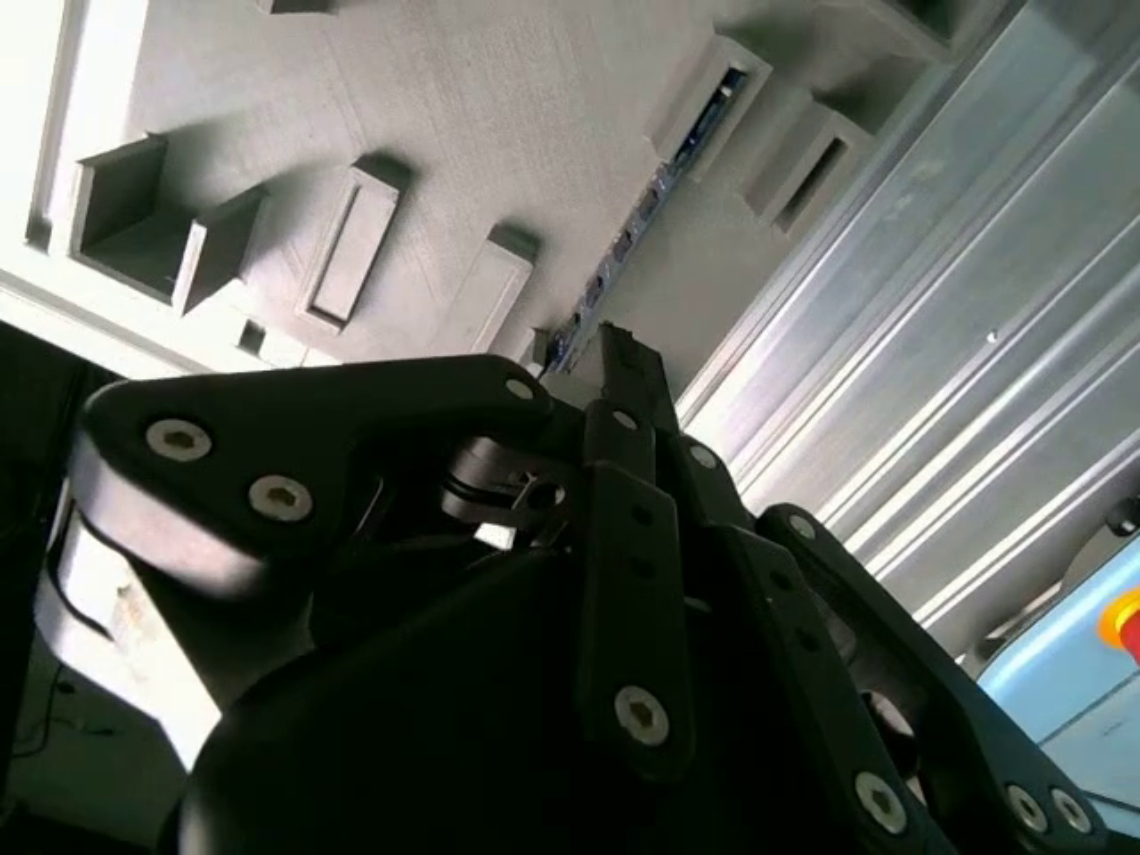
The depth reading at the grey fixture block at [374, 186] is 9 inches.
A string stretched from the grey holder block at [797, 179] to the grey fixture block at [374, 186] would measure 5 inches.
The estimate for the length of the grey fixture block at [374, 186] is 2 inches.
